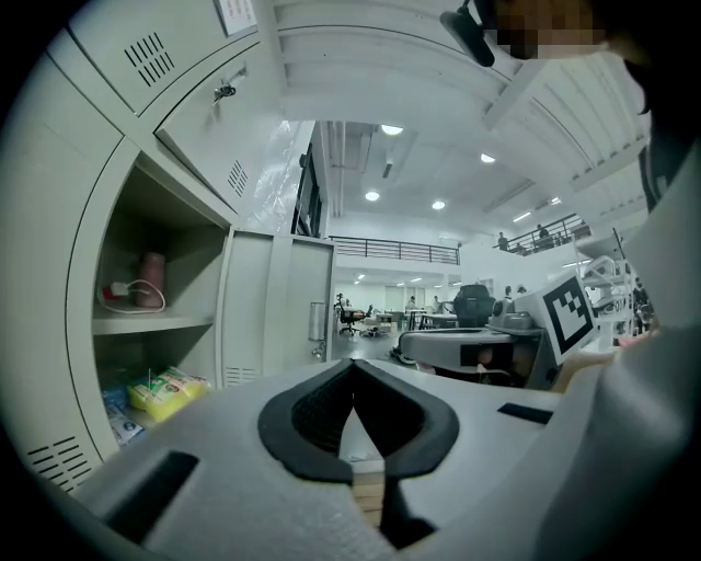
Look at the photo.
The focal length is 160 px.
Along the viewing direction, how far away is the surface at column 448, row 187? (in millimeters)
Roughly 4384 mm.
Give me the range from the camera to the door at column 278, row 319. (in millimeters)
Maybe 339 mm.
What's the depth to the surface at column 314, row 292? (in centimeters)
It's about 38.7 cm away.
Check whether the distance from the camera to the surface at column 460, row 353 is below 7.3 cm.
no
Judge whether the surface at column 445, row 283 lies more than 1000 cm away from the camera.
no
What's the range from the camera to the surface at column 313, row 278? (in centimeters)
38.9 cm.
